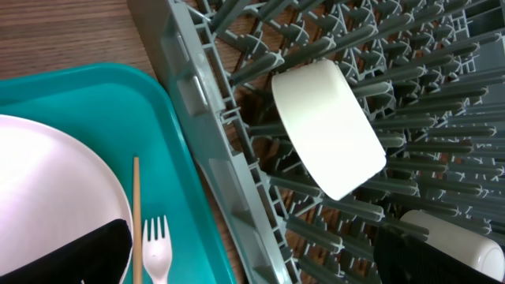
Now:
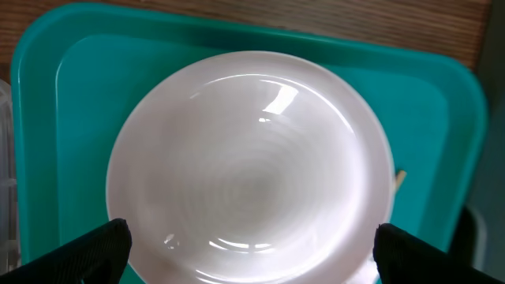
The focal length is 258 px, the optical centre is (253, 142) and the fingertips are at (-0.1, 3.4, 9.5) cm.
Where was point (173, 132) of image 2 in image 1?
out of view
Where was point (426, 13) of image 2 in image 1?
[81, 35]
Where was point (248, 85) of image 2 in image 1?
out of view
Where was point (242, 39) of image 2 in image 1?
out of view
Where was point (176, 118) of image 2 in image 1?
out of view
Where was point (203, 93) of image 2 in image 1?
out of view
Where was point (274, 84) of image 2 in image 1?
out of view
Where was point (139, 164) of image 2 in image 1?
out of view
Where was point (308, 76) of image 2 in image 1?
out of view
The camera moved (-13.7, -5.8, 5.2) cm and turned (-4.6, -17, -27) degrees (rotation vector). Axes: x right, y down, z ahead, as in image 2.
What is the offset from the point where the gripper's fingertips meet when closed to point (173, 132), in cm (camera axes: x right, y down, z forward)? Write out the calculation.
Same point in image 1: out of view, so can't triangulate
Estimated depth ~ 16.5 cm
Right of the camera = (x - centre x) * depth / focal length = (173 - 253) * 16.5 / 258 = -5.1 cm
Down from the camera = (y - centre y) * depth / focal length = (132 - 142) * 16.5 / 258 = -0.6 cm
From the fingertips = (right, down, depth) - fingertips = (-5.1, -0.6, 16.5) - (-0.1, 3.4, 9.5) = (-5.0, -4.0, 7.0) cm
Between the fingers? no
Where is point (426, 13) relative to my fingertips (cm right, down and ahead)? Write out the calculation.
Same point in image 1: (81, 35)
Lens distortion: small
Without the rotation = (81, 35) rotated by (4.6, 17, 27) degrees = (232, -23)
Shift in x = 232 - 426 = -194 px
Pixels from centre = 232 - 253 = -21 px
Depth = (focal length * move right - pixels from centre * move ahead) / shift = (258 * (-13.7) - (-21) * 5.2) / (-194) = (-3534.6 - (-109.2)) / (-194) = -3425.4 / (-194) = 17.7 cm
Right of the camera ~ 12.1 cm
Down from the camera ~ -9.1 cm
From the fingertips = (right, down, depth) - fingertips = (12.1, -9.1, 17.7) - (-0.1, 3.4, 9.5) = (12.2, -12.5, 8.2) cm
Between the fingers? no
